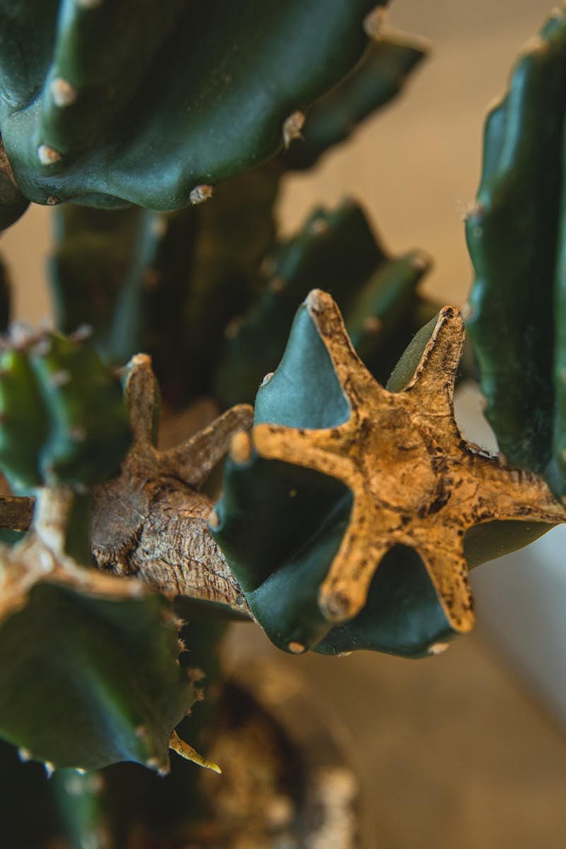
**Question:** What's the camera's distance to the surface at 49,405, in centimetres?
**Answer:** 17.6 cm

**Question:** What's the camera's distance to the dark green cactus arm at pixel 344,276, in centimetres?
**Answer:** 28.4 cm

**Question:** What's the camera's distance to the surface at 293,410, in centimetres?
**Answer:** 19.6 cm

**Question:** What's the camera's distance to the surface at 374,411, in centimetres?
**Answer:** 19.2 cm

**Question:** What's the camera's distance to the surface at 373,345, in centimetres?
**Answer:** 26.8 cm

